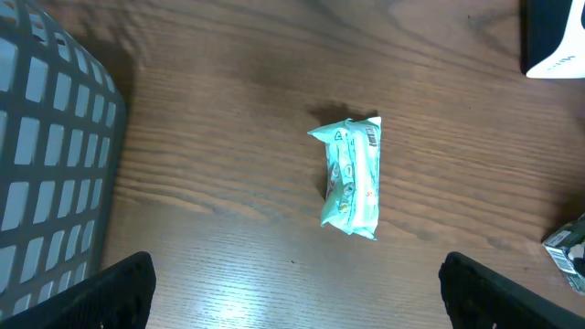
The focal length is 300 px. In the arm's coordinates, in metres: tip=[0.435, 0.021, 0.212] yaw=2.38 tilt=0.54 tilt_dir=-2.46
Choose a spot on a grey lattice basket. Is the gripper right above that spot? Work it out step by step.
Grey lattice basket: at (61, 103)
Spot straight below the gripper: (277, 214)
Offset right in the image: about -0.142 m
Offset up in the image: about 0.078 m
Image right, in the arm's axes = (cos(yaw), sin(yaw)) = (cos(2.38), sin(2.38)) = (-0.724, 0.690)
Image up, in the arm's axes = (-sin(yaw), cos(yaw)) = (-0.690, -0.724)
Move = offset right * image right + offset up * image up = -0.142 * (-0.724, 0.690) + 0.078 * (-0.690, -0.724) = (0.049, -0.154) m
New position = tip + move = (0.435, 0.021) + (0.049, -0.154) = (0.484, -0.133) m
Distance to move = sqrt(0.049^2 + (-0.154)^2) = 0.162 m
Lined up (within 0.02 m)? 0.162 >= 0.02, so no
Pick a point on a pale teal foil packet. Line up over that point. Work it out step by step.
Pale teal foil packet: at (350, 137)
Spot straight below the gripper: (277, 214)
Offset right in the image: about 0.068 m
Offset up in the image: about 0.075 m
Image right, in the arm's axes = (cos(yaw), sin(yaw)) = (cos(2.38), sin(2.38)) = (-0.724, 0.690)
Image up, in the arm's axes = (-sin(yaw), cos(yaw)) = (-0.690, -0.724)
Move = offset right * image right + offset up * image up = 0.068 * (-0.724, 0.690) + 0.075 * (-0.690, -0.724) = (-0.101, -0.007) m
New position = tip + move = (0.435, 0.021) + (-0.101, -0.007) = (0.334, 0.014) m
Distance to move = sqrt((-0.101)^2 + (-0.007)^2) = 0.101 m
Lined up before moving (within 0.02 m)? 0.101 >= 0.02, so no
